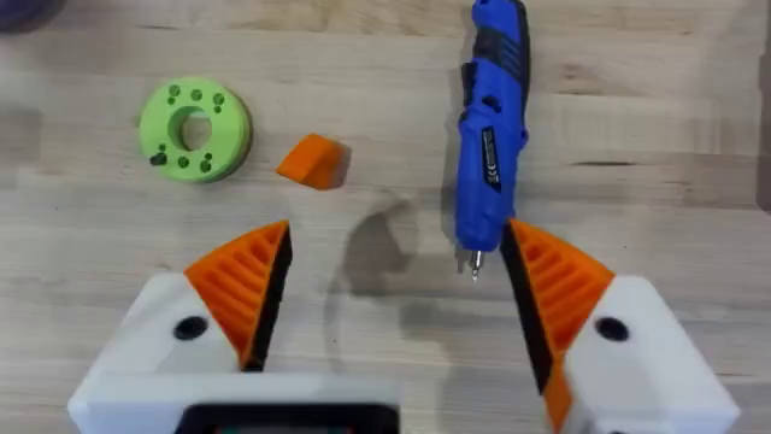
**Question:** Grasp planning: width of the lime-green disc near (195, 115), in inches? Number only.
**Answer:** 3.7

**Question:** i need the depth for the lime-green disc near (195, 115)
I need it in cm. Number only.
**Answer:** 38.5

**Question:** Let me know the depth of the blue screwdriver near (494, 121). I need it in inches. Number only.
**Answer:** 13.3

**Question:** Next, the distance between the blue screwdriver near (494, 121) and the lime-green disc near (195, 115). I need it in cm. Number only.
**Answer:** 25.5

